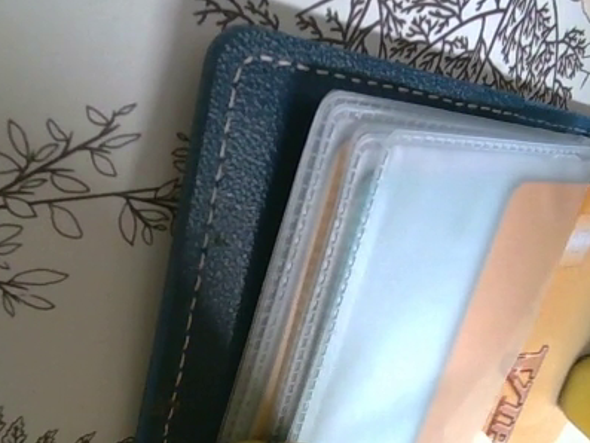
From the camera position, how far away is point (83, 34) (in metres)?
0.064

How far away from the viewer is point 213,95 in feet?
0.230

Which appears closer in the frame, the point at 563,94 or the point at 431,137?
the point at 431,137

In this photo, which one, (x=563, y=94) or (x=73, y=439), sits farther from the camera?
(x=563, y=94)

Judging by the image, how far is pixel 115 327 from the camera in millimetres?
77

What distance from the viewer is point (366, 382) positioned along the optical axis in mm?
93

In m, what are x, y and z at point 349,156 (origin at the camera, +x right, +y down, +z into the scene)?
(0.007, -0.008, 0.075)

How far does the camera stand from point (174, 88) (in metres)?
0.072

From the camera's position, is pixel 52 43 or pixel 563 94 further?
pixel 563 94

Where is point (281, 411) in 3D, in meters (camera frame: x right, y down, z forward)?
(-0.002, 0.029, 0.086)

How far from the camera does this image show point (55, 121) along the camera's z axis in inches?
2.55

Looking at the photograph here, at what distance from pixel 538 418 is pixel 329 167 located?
3.73 inches

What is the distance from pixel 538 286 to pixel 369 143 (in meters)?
0.056

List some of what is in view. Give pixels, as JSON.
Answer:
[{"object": "clear sleeves", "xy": [434, 246]}]

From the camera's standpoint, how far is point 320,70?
0.254 feet

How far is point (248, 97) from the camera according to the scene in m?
0.072

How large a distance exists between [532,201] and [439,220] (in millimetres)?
22

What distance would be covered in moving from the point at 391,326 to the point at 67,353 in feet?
0.159
